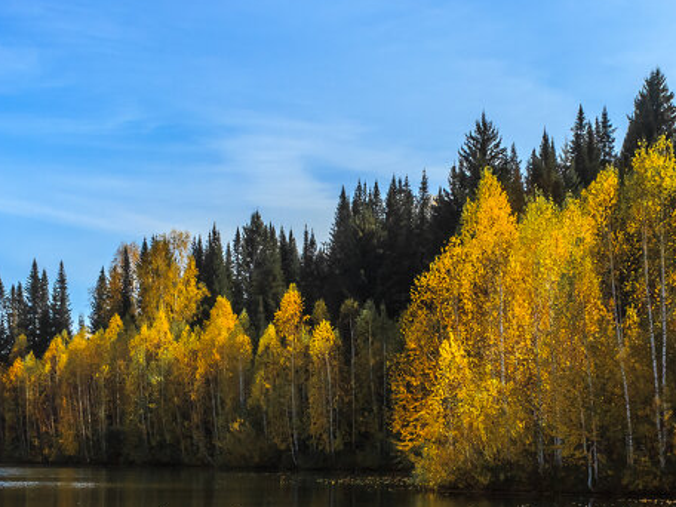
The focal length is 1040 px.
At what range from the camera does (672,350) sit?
43.6m

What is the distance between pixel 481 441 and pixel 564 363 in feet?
16.2

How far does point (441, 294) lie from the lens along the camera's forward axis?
52.5 m

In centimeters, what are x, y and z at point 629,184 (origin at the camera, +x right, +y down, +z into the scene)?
(1219, -275, 4520)

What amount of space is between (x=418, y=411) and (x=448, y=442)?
3919 millimetres

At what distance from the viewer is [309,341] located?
77200mm

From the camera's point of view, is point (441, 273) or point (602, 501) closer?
point (602, 501)

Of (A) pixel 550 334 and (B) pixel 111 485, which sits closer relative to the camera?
(A) pixel 550 334

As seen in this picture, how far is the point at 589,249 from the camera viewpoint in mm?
47074

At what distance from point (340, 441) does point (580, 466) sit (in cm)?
3280

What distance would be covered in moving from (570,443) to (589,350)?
4032 millimetres

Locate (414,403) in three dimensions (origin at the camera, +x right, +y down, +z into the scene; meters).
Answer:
(3.84, 7.64, 52.32)

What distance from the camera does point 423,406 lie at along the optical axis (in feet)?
160

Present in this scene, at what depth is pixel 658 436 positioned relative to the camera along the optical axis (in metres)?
42.2

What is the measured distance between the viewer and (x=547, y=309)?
45932mm

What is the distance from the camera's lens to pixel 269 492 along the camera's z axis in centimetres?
5050

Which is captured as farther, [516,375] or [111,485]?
[111,485]

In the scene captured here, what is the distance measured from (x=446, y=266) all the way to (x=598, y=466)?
41.7 feet

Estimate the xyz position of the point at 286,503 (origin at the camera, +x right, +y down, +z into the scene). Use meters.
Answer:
(-2.13, 10.47, 42.78)

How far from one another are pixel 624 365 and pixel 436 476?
962cm

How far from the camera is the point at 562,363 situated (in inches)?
1720
